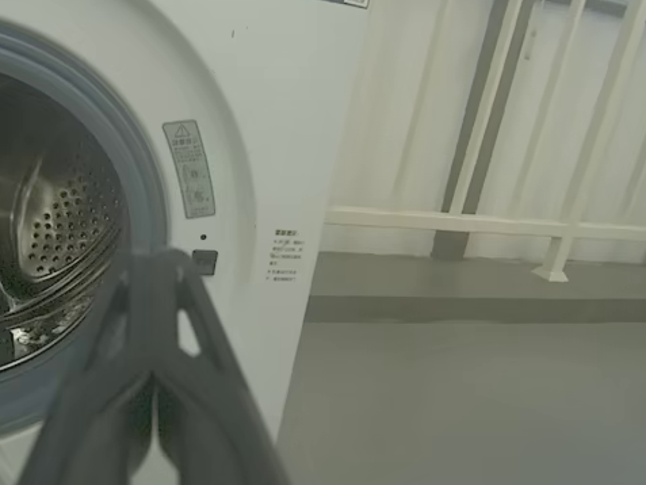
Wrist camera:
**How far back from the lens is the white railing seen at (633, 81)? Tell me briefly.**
181.5 centimeters from the camera.

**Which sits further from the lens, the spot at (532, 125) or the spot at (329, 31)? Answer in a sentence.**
I think the spot at (532, 125).

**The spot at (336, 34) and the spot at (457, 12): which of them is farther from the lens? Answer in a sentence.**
The spot at (457, 12) is the more distant one.

